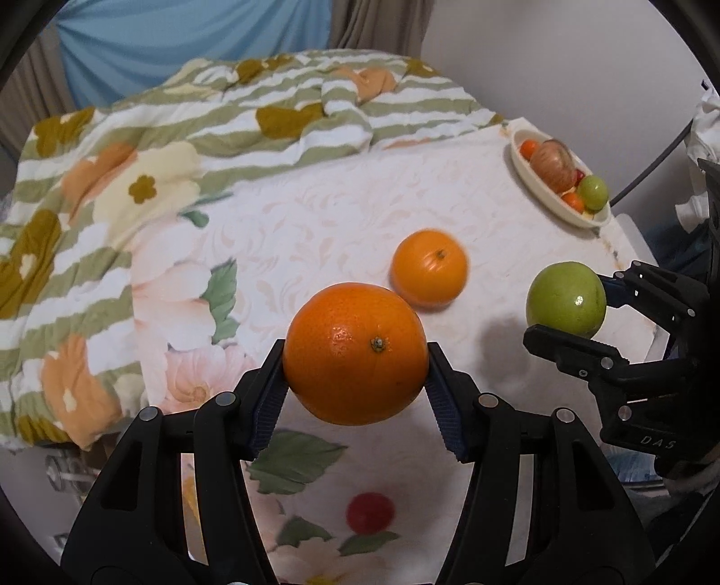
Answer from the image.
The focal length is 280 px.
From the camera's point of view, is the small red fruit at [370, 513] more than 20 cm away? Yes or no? No
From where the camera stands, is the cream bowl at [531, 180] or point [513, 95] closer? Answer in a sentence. The cream bowl at [531, 180] is nearer the lens.
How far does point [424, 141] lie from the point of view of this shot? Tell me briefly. Roughly 56.9 cm.
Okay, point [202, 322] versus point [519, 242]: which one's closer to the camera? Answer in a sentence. It's point [202, 322].
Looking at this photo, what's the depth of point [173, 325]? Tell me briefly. 18.1 cm, roughly.
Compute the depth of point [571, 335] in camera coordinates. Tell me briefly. 10.2 cm, roughly.
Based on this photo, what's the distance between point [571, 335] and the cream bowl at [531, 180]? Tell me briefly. Roughly 26.5 cm.
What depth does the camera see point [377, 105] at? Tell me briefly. Approximately 70.6 cm.
